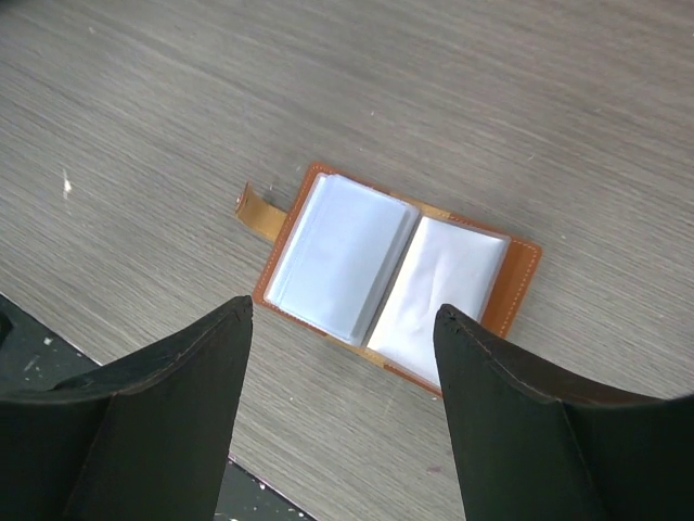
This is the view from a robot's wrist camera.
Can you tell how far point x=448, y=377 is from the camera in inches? around 5.0 inches
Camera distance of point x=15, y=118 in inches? around 13.3 inches
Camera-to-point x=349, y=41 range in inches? around 11.5 inches
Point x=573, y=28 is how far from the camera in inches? around 10.5 inches
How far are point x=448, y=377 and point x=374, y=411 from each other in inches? around 6.1 inches
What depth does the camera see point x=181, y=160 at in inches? around 12.1 inches
